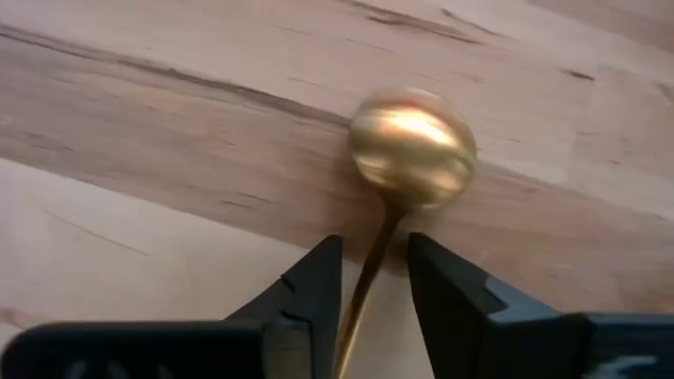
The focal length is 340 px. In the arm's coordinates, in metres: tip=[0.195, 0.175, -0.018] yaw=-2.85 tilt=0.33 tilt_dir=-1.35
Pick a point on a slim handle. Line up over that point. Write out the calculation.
Slim handle: pixel (371, 276)
Going straight down, the gripper lands at: (376, 247)
Gap right in the picture ≈ -0.002 m
Gap up in the picture ≈ -0.008 m
Picture right, in the arm's axes = (cos(yaw), sin(yaw)) = (cos(-2.85), sin(-2.85)) = (-0.958, -0.287)
Picture up, in the arm's axes = (-sin(yaw), cos(yaw)) = (0.287, -0.958)
Move = gap right × picture right + gap up × picture up = -0.002 × (-0.958, -0.287) + (-0.008) × (0.287, -0.958) = (0.000, 0.008) m
Goal = tip + move = (0.195, 0.175) + (0.000, 0.008) = (0.195, 0.183) m
Distance to move = √(0.000² + 0.008²) = 0.008 m
Already lined up (within 0.02 m)? 0.008 < 0.02, so yes
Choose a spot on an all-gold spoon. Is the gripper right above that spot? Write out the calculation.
All-gold spoon: pixel (414, 147)
Going straight down, the gripper lands at: (376, 247)
Gap right in the picture ≈ 0.008 m
Gap up in the picture ≈ 0.030 m
Picture right, in the arm's axes = (cos(yaw), sin(yaw)) = (cos(-2.85), sin(-2.85)) = (-0.958, -0.287)
Picture up, in the arm's axes = (-sin(yaw), cos(yaw)) = (0.287, -0.958)
Move = gap right × picture right + gap up × picture up = 0.008 × (-0.958, -0.287) + 0.030 × (0.287, -0.958) = (0.001, -0.031) m
Goal = tip + move = (0.195, 0.175) + (0.001, -0.031) = (0.196, 0.144) m
Distance to move = √(0.001² + (-0.031)²) = 0.031 m
Lined up (within 0.02 m)? 0.031 ≥ 0.02, so no
